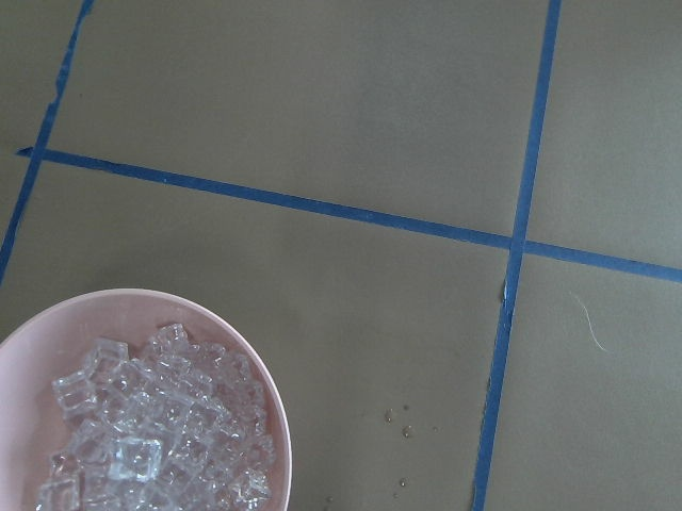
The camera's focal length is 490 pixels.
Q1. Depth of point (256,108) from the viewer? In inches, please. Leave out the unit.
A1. 16.4

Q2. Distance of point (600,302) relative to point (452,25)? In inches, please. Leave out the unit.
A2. 10.3

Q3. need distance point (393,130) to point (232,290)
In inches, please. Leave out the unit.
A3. 7.3

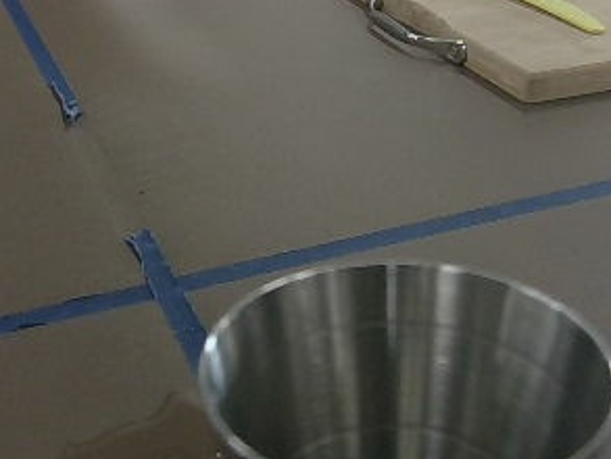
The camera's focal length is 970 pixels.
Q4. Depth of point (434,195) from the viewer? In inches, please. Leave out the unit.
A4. 16.0

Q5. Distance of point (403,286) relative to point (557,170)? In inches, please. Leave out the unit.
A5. 9.4

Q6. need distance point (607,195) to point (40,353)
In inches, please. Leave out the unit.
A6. 9.3

